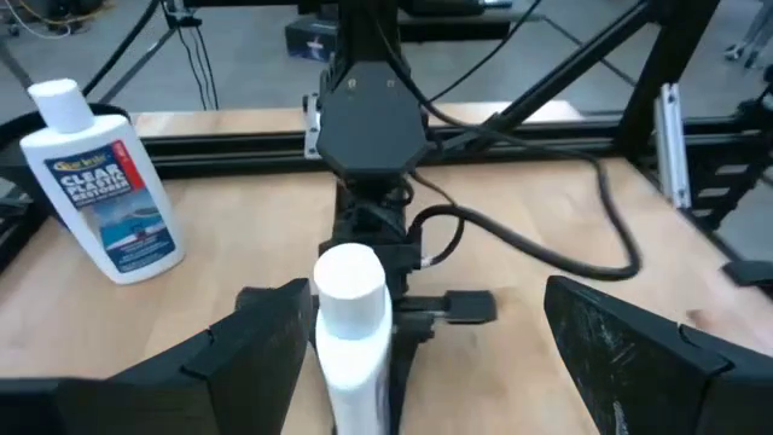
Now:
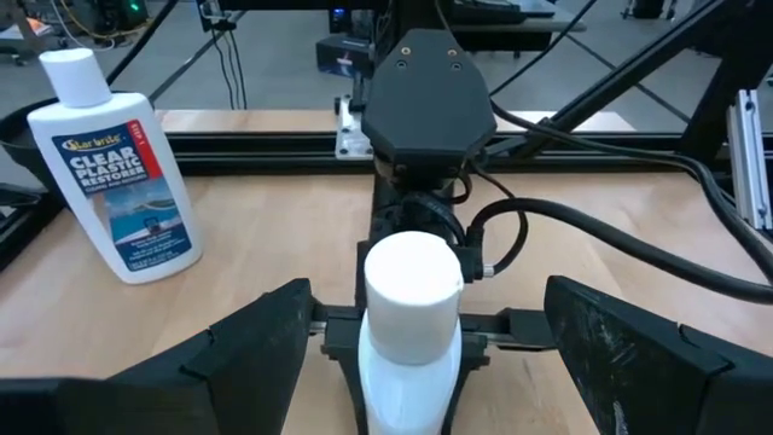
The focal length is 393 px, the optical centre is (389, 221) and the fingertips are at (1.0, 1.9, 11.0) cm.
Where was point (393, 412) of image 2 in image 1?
[337, 374]
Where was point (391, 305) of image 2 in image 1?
[333, 299]
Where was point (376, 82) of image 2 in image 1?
[329, 113]
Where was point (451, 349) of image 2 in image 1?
[381, 327]
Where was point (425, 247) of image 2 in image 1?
[358, 256]
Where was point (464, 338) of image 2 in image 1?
[405, 317]
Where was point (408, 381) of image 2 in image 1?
[349, 350]
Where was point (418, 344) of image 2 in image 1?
[354, 324]
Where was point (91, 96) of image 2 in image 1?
[77, 122]
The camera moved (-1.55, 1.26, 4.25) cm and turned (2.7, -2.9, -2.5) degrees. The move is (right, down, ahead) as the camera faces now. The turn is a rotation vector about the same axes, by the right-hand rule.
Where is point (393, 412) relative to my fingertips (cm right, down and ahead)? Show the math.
Match in image 1: (337, 374)
Lens distortion: small
With the camera's turn undone = (337, 374) rotated by (-2.7, 2.9, 2.5) degrees = (349, 393)
Shift in x = 349 - 393 = -44 px
Pixels from centre = 349 - 389 = -40 px
Depth = (focal length * move right - pixels from centre * move ahead) / shift = (393 * (-1.55) - (-40) * 4.25) / (-44) = (-609.15 - (-170)) / (-44) = -439.15 / (-44) = 10.0 cm
Right of the camera = (x - centre x) * depth / focal length = (393 - 389) * 10.0 / 393 = 0.1 cm
Down from the camera = (y - centre y) * depth / focal length = (412 - 221) * 10.0 / 393 = 4.9 cm
Offset = (right, down, depth) - fingertips = (0.1, 4.9, 10.0) - (1.0, 1.9, 11.0) = (-0.9, 3.0, -1.0) cm
If I closed now, would that point be between the fingertips? no
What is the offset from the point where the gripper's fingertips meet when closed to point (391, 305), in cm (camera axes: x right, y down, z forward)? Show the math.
Match in image 1: (333, 299)
Lens distortion: small
With the camera's turn undone = (333, 299) rotated by (-2.7, 2.9, 2.5) degrees = (349, 316)
Shift in x = 349 - 391 = -42 px
Pixels from centre = 349 - 389 = -40 px
Depth = (focal length * move right - pixels from centre * move ahead) / shift = (393 * (-1.55) - (-40) * 4.25) / (-42) = (-609.15 - (-170)) / (-42) = -439.15 / (-42) = 10.5 cm
Right of the camera = (x - centre x) * depth / focal length = (391 - 389) * 10.5 / 393 = 0.1 cm
Down from the camera = (y - centre y) * depth / focal length = (305 - 221) * 10.5 / 393 = 2.2 cm
Offset = (right, down, depth) - fingertips = (0.1, 2.2, 10.5) - (1.0, 1.9, 11.0) = (-0.9, 0.3, -0.5) cm
If I closed now, would that point be between the fingertips? yes
